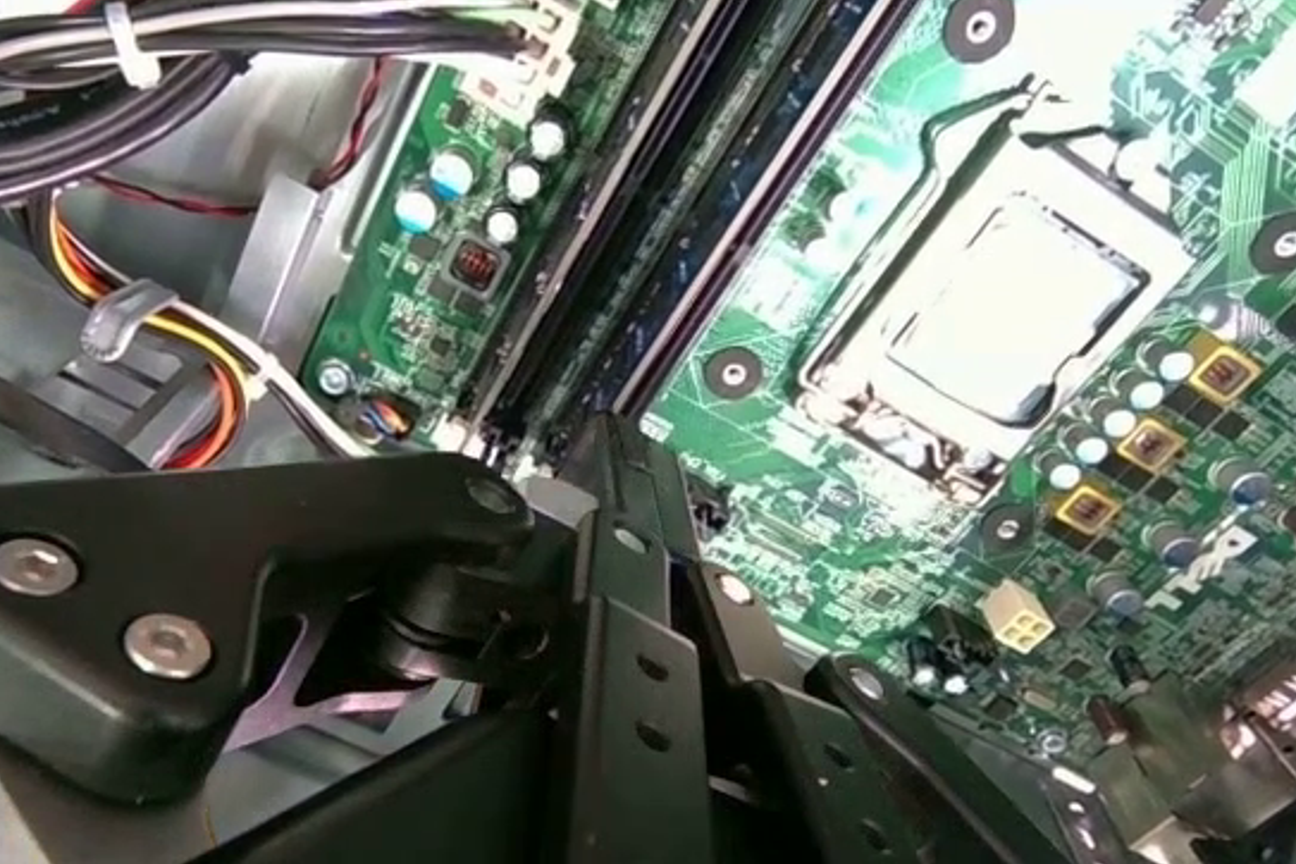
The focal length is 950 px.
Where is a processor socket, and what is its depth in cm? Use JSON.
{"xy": [1022, 258], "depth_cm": 17.9}
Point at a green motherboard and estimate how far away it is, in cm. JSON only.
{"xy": [1091, 514], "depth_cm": 20.5}
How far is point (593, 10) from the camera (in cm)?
16.3
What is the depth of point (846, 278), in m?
0.188
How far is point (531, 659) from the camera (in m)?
0.110
